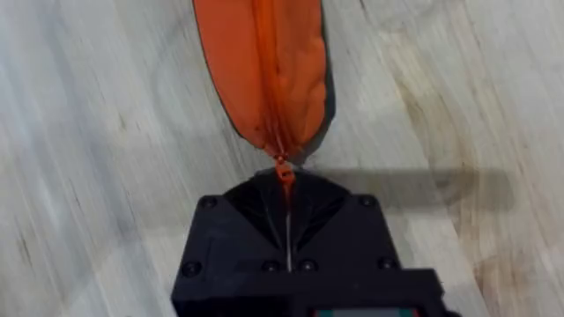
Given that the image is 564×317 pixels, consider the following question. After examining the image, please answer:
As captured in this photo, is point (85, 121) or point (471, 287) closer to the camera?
point (471, 287)

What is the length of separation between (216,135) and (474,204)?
197mm

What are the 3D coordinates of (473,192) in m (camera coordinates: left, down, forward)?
(-0.134, 0.028, 0.229)

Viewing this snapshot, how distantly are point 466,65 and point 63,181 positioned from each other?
33.1cm

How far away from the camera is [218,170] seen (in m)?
0.254

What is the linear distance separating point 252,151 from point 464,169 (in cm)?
15.6

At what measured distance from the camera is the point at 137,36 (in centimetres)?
26.1

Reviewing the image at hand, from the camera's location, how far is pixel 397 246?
0.236m

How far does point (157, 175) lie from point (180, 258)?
0.069 m

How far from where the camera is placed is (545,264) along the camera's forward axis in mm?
223

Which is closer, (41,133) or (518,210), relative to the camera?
(518,210)

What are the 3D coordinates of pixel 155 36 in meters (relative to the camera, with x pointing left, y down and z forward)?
(0.105, -0.095, 0.259)

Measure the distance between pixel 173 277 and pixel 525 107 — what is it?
29.2 cm

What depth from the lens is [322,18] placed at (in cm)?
24.1

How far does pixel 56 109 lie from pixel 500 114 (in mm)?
347

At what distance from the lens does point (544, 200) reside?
0.223 meters

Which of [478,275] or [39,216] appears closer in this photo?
[478,275]

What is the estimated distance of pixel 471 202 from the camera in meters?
0.229

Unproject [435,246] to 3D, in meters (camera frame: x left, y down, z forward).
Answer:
(-0.108, 0.068, 0.233)

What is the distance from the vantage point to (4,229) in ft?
0.921

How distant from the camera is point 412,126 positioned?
234mm
